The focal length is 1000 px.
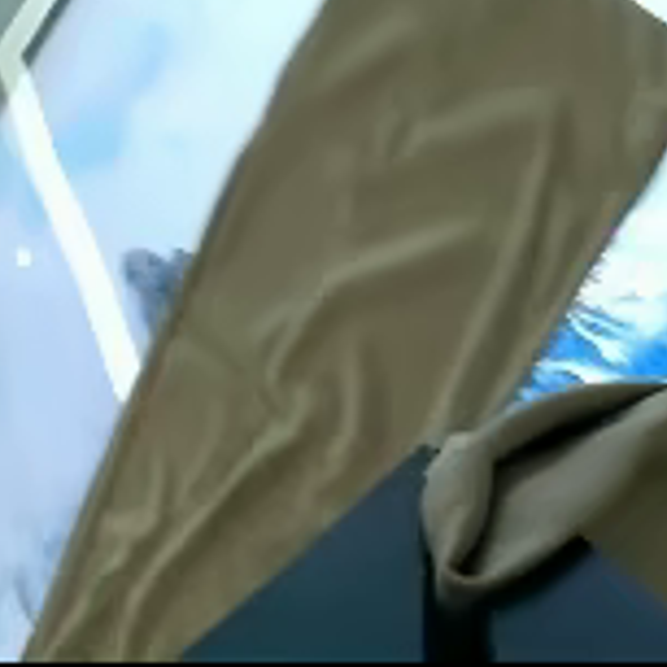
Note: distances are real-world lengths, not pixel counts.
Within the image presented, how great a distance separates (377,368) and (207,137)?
232 millimetres

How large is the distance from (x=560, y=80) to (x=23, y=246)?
0.502 m

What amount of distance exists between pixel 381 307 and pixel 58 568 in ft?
1.177

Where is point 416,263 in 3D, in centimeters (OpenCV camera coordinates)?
(4.9, -4.2, 59.6)

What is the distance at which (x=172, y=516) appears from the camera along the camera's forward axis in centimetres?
70.7

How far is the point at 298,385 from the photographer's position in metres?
0.645

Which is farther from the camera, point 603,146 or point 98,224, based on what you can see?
point 98,224

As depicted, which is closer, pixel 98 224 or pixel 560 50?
pixel 560 50

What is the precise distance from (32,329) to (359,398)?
35.6 centimetres

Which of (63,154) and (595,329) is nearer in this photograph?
(595,329)

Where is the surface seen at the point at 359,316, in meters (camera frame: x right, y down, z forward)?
(0.016, -0.011, 0.619)

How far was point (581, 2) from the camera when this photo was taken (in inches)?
21.32

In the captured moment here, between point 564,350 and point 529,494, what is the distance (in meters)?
0.412

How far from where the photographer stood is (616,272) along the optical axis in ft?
1.688

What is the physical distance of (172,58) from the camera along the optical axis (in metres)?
0.753

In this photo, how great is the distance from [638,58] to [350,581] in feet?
1.532

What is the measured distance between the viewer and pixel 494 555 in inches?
4.83

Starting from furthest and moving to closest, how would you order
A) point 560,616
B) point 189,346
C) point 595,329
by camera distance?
point 189,346, point 595,329, point 560,616

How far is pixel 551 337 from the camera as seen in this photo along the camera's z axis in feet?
1.757

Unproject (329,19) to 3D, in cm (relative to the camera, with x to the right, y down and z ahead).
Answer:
(-0.3, -20.3, 65.0)

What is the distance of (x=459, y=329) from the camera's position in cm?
57.1

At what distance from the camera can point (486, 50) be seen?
1.889 ft

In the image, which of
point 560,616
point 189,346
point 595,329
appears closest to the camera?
point 560,616
